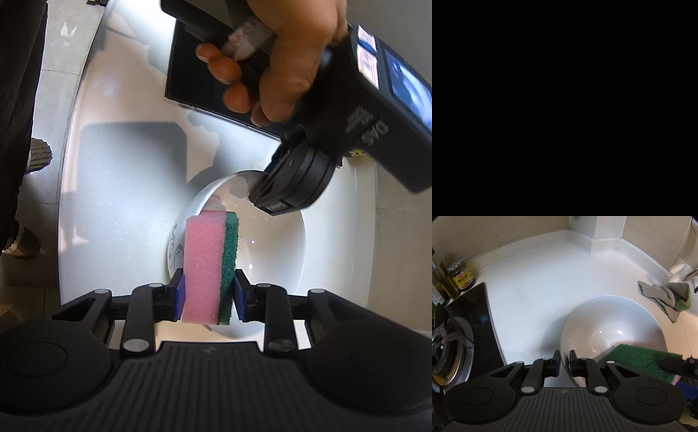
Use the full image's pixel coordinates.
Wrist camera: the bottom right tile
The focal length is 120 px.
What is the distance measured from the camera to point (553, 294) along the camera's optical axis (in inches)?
11.08

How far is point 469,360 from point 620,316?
0.294 meters

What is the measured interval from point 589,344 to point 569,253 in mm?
334

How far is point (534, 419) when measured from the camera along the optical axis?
4.0cm

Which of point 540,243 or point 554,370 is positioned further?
point 540,243

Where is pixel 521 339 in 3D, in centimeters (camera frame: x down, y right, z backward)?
(2.8, -8.2, -22.4)

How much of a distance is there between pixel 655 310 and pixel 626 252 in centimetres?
27.5

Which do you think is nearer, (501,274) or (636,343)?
(636,343)

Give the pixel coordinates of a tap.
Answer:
(692,273)

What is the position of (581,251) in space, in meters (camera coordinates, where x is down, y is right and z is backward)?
(-0.265, 0.059, -0.392)

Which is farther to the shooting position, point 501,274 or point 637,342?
point 501,274

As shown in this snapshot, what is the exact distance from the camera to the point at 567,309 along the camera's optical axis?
0.854ft

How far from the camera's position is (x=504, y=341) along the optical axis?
221 millimetres

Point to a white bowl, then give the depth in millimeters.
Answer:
(611,329), 207 millimeters

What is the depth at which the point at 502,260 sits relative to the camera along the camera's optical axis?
0.365m

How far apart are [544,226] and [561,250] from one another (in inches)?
4.84

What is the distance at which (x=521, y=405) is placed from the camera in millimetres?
47

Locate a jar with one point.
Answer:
[462,274]

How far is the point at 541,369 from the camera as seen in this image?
84 millimetres

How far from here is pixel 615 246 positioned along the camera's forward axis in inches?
15.64

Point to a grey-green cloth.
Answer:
(671,297)
